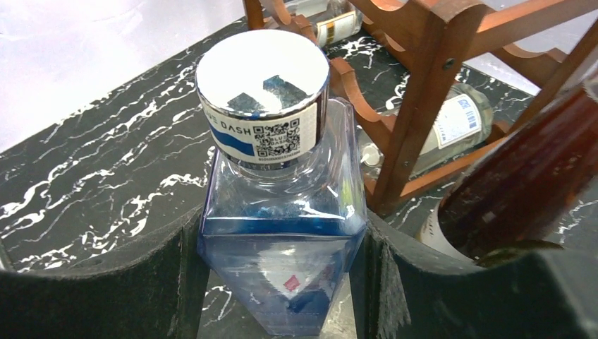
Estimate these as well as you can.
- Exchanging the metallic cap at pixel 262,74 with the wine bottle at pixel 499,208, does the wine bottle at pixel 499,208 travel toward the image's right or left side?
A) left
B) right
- A
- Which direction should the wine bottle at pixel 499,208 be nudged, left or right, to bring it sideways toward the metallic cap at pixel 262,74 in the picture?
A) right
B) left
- B
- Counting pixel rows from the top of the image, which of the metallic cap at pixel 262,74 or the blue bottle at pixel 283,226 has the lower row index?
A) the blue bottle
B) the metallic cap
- B
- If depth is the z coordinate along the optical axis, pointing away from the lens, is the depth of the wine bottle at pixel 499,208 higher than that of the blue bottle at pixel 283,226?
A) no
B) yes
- B
